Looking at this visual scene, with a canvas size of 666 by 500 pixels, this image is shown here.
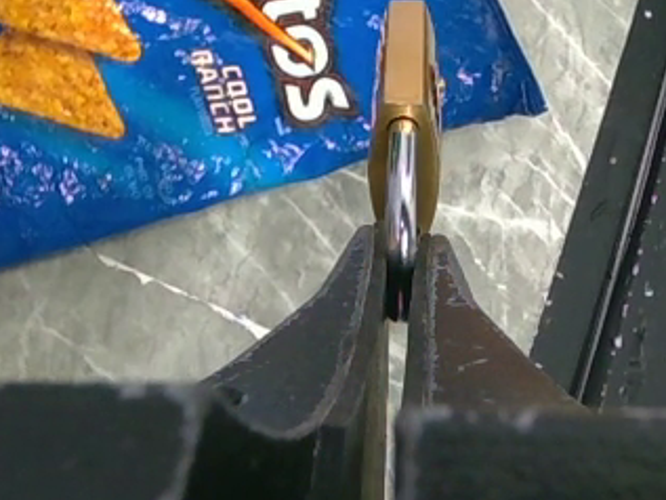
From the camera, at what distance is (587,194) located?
0.411 metres

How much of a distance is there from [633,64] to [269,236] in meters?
0.229

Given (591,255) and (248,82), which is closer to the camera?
(248,82)

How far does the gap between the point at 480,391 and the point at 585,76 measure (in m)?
0.375

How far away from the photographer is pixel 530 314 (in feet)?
1.268

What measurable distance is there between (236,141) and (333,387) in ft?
0.858

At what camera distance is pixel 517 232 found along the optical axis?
393mm

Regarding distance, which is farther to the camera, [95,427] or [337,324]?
[337,324]

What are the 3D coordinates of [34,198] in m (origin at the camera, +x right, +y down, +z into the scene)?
(-0.107, -0.020, 0.313)

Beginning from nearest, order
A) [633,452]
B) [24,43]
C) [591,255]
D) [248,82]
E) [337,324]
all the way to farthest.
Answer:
[633,452]
[337,324]
[24,43]
[248,82]
[591,255]

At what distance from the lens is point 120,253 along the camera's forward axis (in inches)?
13.62

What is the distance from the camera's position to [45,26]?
320 millimetres

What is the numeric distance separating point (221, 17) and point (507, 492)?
326 mm

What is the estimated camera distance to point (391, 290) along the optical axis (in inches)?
4.73

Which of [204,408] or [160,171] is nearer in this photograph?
[204,408]

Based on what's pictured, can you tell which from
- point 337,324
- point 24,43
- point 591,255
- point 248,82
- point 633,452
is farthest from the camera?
point 591,255

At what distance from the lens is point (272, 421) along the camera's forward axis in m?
0.073

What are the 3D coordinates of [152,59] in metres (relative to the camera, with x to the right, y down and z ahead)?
(-0.071, -0.075, 0.330)

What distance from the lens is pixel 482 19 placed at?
0.365m

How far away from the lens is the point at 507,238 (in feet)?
1.281

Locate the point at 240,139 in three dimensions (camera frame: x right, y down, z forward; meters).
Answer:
(-0.037, -0.045, 0.336)

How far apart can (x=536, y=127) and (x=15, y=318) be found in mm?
249

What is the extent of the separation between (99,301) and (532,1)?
26.1 cm
